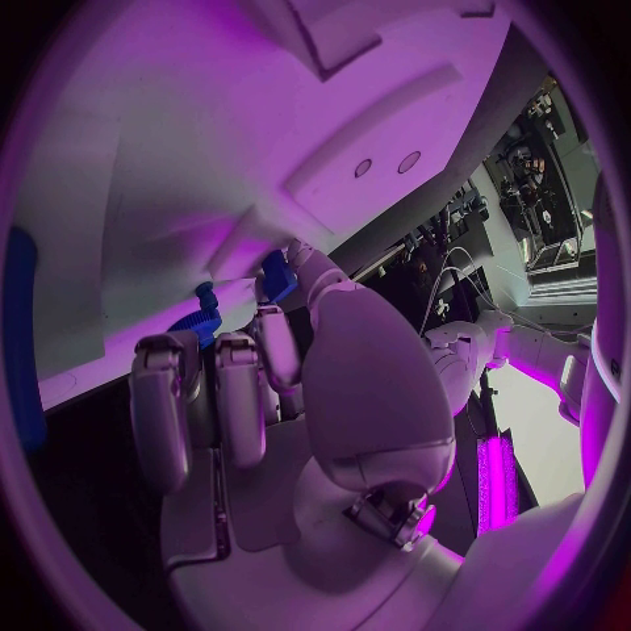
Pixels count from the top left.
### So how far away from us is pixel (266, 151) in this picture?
5.9 cm

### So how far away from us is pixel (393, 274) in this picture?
207.0 cm

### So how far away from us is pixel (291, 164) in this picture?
7.3 cm

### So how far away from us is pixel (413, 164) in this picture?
10.9 cm

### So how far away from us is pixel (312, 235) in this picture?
14.6 cm

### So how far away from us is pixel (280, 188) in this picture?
8.3 cm

